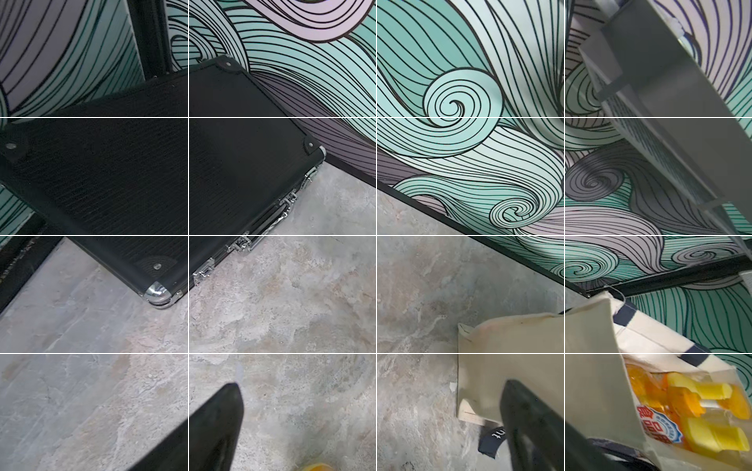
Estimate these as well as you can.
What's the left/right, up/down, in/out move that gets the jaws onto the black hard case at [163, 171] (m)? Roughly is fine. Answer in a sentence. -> 0.23 metres left, 0.02 metres up and 0.24 metres forward to get there.
